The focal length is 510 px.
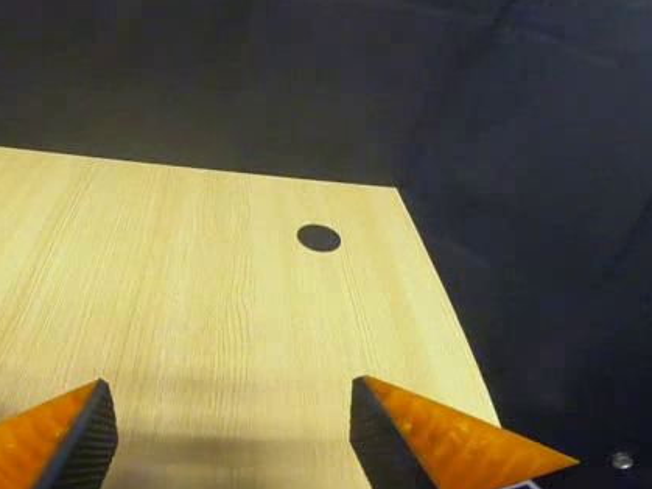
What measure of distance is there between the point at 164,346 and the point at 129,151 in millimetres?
351

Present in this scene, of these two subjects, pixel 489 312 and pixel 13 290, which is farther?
pixel 489 312

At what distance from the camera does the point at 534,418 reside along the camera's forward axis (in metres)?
0.82

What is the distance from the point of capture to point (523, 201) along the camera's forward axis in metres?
0.78

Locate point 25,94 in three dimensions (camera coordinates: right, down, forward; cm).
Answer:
(-38.4, -21.4, 54.1)

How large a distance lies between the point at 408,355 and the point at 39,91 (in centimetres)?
56.4

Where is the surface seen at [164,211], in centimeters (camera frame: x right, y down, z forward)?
(-19.4, -4.4, 58.7)

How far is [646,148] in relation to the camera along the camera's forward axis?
1.821ft

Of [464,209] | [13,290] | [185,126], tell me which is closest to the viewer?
[13,290]

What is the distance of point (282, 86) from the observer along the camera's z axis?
1.936ft

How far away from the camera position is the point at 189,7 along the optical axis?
488 millimetres

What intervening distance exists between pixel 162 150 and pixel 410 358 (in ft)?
1.44

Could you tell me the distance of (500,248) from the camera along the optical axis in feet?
2.60

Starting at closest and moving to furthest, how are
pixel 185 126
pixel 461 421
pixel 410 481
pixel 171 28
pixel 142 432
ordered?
pixel 410 481, pixel 461 421, pixel 142 432, pixel 171 28, pixel 185 126

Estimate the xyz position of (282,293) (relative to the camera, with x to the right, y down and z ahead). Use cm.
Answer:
(-4.3, 5.7, 51.5)

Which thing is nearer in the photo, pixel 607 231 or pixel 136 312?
pixel 136 312

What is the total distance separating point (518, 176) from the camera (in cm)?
74.5

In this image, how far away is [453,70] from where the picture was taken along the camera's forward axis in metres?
0.60

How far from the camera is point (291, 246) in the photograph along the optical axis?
58.1 cm

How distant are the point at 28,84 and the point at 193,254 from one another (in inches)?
13.14

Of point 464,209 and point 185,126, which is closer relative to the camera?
point 185,126

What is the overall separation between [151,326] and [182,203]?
22.2 cm

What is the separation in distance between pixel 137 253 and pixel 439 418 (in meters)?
0.45
